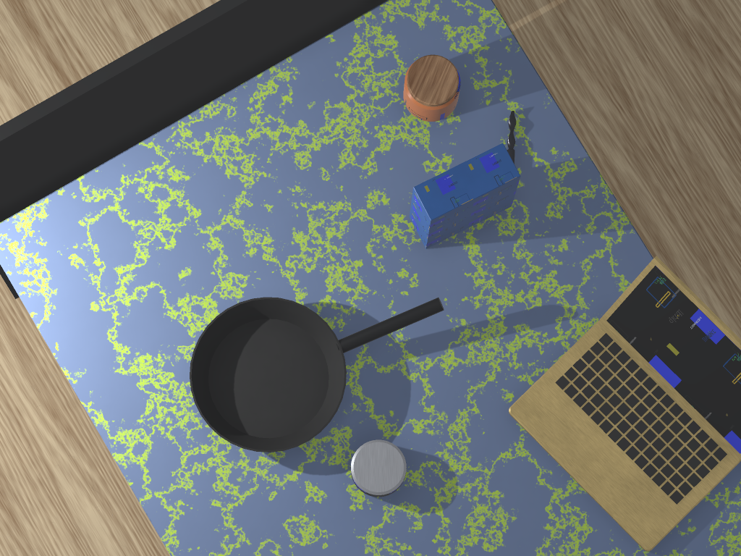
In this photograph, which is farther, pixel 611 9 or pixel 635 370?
pixel 611 9

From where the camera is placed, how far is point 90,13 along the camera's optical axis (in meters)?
5.148

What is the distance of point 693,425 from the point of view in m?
4.396

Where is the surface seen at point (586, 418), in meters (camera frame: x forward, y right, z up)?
(4.397, 0.332, -0.216)

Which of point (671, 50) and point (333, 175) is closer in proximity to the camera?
point (333, 175)

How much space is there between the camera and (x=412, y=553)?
436.7 cm

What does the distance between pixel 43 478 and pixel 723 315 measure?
4.041ft

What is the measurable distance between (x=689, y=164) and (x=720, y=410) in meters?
0.856

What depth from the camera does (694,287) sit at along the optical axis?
199.64 inches

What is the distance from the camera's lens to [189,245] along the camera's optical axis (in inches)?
175.20

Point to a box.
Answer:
(464, 195)

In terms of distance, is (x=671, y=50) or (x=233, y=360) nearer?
(x=233, y=360)

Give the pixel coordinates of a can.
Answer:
(378, 468)

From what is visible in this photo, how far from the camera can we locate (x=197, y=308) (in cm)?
443.2

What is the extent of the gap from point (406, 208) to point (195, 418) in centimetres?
46.4

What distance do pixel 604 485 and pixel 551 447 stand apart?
100 mm

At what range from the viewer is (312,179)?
176.06 inches

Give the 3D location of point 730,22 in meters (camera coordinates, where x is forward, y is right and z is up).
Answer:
(5.161, 0.650, 0.460)

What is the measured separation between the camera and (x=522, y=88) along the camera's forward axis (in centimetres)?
450.3
